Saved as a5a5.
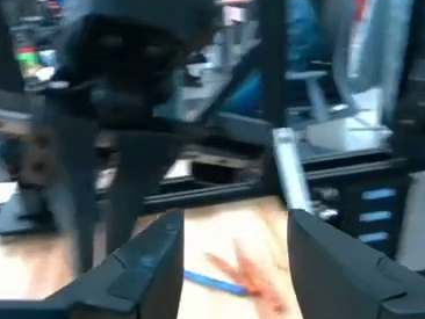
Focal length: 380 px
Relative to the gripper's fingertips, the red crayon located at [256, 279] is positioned 46mm right, 216mm down and 263mm forward.
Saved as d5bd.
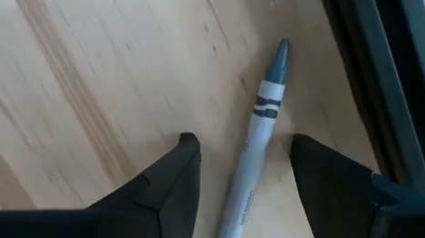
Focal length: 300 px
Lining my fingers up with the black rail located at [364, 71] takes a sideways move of 36mm right.
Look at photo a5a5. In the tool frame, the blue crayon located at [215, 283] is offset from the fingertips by 0mm left, 219mm down and 258mm forward.
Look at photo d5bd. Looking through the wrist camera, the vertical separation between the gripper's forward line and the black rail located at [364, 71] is 30mm up.
